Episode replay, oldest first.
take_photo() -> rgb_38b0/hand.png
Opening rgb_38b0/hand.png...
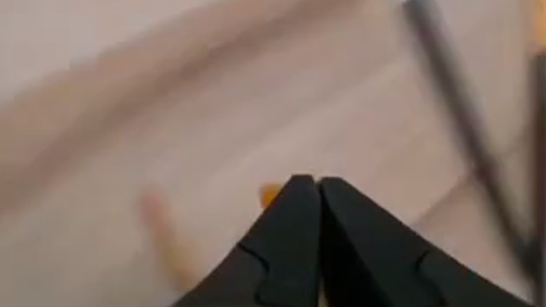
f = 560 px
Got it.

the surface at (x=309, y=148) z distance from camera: 17.3 centimetres
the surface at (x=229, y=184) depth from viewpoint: 16.0 centimetres
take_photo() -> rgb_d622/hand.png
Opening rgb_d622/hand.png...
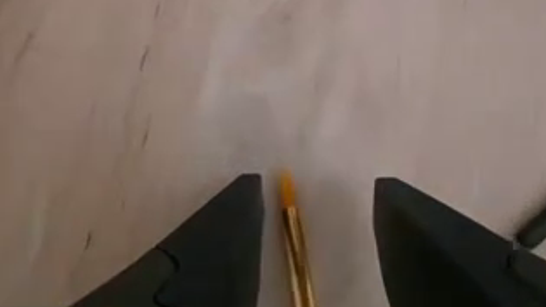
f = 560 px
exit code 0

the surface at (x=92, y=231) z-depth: 9.0 centimetres
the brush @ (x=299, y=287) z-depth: 10.0 centimetres
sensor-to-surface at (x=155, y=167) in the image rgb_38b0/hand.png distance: 15.3 centimetres
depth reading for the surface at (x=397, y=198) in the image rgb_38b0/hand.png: 18.2 centimetres
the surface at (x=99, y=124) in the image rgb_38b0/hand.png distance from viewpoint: 15.0 centimetres
